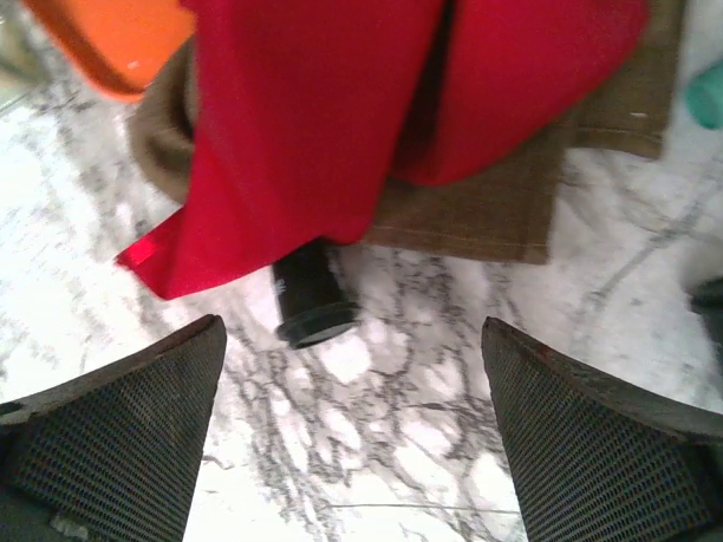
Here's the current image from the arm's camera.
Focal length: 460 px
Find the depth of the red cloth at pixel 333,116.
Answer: roughly 13.9 centimeters
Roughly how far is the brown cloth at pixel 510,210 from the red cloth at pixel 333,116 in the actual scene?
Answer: roughly 10.0 centimeters
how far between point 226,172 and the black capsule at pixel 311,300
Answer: roughly 5.7 centimeters
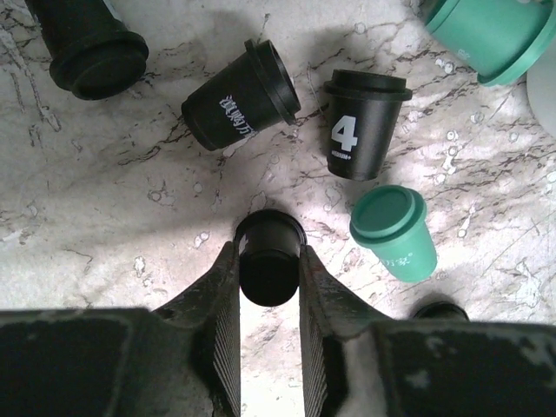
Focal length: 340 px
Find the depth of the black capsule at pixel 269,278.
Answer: roughly 13.5 centimeters
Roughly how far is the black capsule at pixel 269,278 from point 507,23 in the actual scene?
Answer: roughly 13.5 centimeters
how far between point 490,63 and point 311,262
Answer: roughly 11.3 centimeters
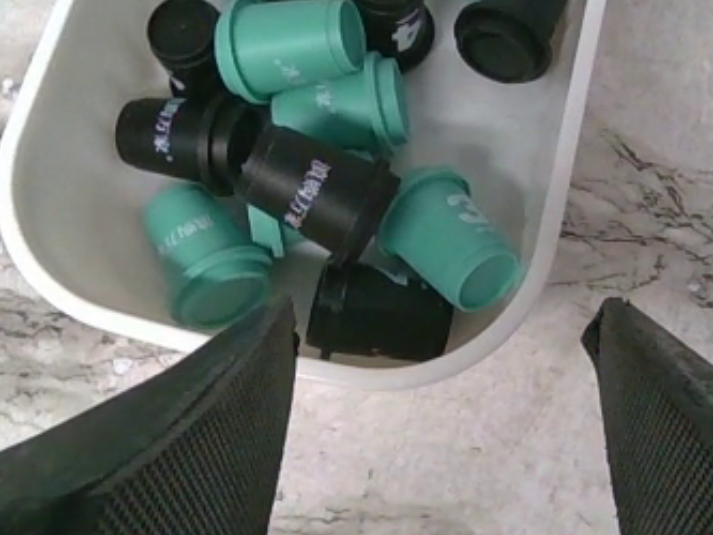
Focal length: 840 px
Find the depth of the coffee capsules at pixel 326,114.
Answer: roughly 28.0 centimeters
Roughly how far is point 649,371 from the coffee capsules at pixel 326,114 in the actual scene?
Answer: roughly 19.0 centimeters
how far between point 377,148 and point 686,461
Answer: roughly 20.9 centimeters
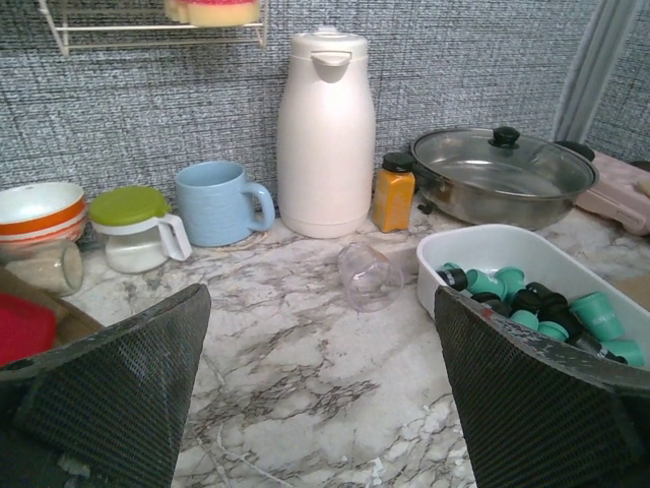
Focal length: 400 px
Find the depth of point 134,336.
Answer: roughly 9.3 centimeters
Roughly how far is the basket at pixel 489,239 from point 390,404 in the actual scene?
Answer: roughly 24.2 centimeters
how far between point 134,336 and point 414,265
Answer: roughly 45.0 centimeters
